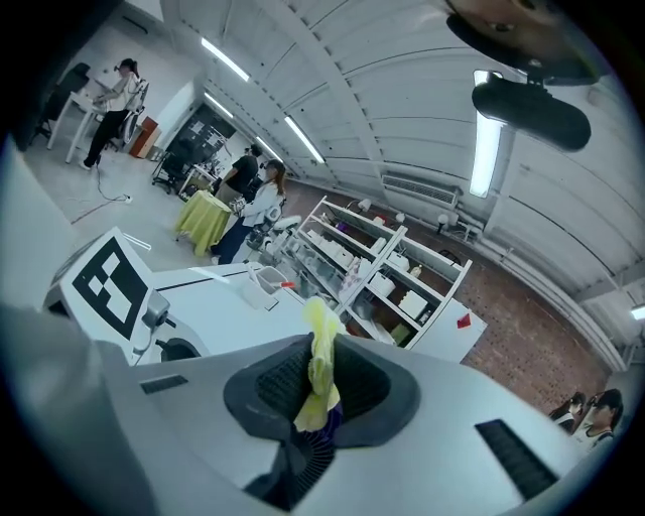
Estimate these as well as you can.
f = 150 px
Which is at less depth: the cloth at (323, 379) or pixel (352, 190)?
the cloth at (323, 379)
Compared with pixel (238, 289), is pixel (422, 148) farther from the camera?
yes
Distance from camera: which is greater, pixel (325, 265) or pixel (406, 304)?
pixel (325, 265)
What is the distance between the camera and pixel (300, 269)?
2.91m
